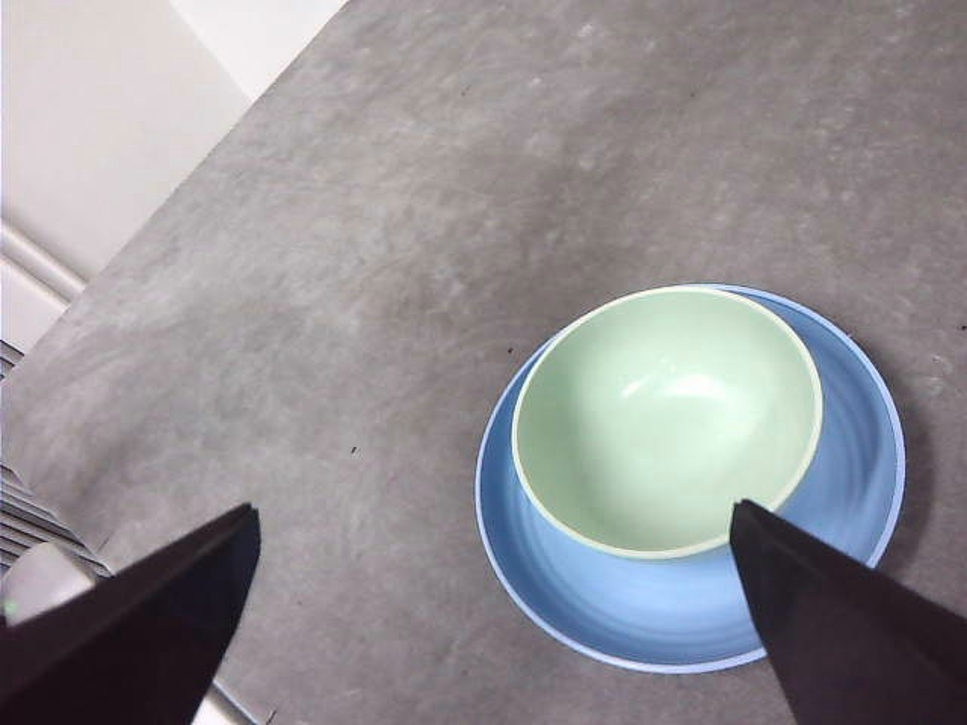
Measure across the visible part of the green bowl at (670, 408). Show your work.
Physical size ≈ 13.9 cm
Opposite edges: (512, 422), (821, 422)
Size in pixels = 821 - 512 = 309 px
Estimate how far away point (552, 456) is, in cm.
34.5
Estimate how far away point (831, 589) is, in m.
0.091
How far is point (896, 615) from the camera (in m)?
0.082
